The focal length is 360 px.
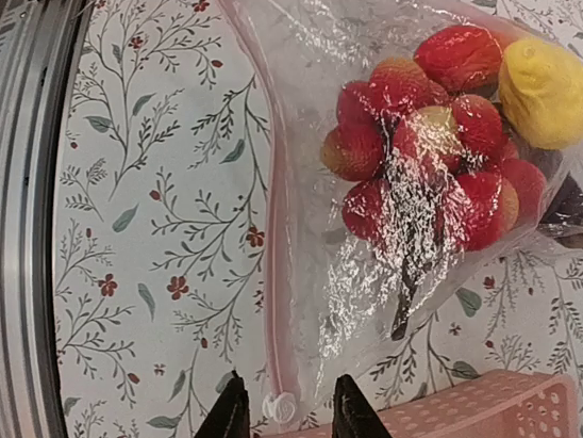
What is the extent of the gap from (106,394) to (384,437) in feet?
0.918

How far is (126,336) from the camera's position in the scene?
0.869 ft

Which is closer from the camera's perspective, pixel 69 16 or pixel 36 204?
pixel 36 204

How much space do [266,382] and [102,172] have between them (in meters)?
0.225

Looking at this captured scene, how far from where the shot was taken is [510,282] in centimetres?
27.3

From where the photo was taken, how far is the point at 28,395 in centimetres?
25.1

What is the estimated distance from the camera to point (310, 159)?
0.284 metres

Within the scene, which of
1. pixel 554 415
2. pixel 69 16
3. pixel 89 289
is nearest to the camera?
pixel 554 415

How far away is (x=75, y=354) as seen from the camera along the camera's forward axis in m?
0.261

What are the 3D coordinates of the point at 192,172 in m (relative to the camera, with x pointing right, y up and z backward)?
(-0.082, 0.038, -0.290)

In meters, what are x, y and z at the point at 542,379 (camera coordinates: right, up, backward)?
(0.168, -0.109, -0.187)

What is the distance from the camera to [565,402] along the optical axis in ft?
0.591

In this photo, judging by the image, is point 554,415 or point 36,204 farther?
point 36,204

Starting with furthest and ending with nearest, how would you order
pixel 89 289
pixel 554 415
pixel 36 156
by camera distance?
1. pixel 36 156
2. pixel 89 289
3. pixel 554 415

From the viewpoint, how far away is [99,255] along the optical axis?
277 millimetres

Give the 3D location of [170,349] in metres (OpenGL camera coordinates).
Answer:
(-0.095, -0.103, -0.264)

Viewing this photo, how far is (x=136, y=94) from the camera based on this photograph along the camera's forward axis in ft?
0.995

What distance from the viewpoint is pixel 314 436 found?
0.230 metres

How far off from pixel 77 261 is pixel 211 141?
15.8 cm

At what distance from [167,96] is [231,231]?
0.139 metres

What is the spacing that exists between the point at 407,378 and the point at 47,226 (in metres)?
0.344

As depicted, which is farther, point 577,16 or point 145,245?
point 577,16

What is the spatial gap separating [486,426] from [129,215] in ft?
1.170
